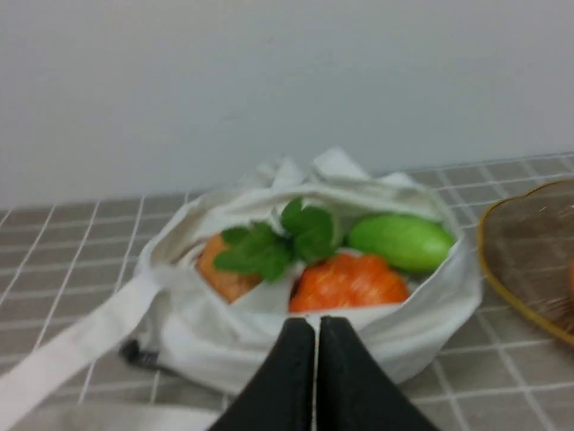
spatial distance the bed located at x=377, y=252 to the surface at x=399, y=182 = not in frame
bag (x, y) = x=436, y=324
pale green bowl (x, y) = not found
